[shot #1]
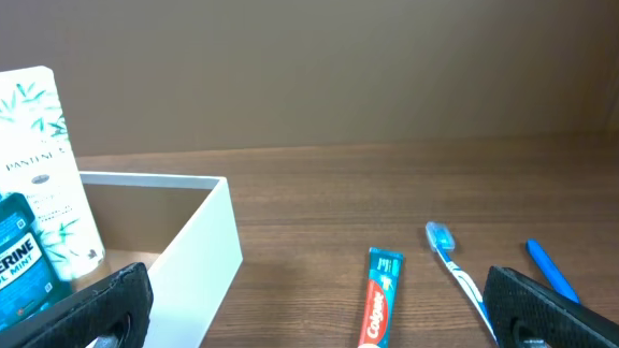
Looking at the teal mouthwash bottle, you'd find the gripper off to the right in this shot.
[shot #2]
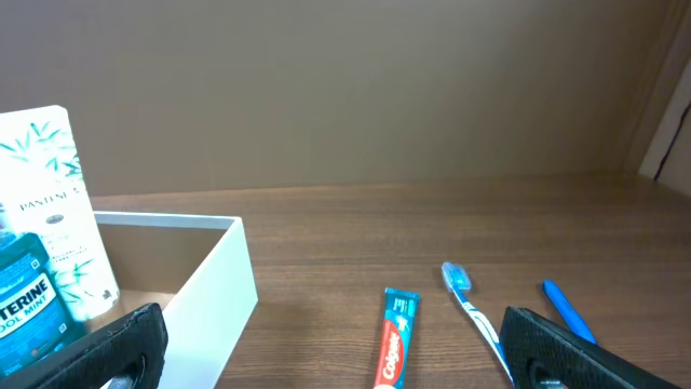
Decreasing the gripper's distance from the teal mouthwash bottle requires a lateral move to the left.
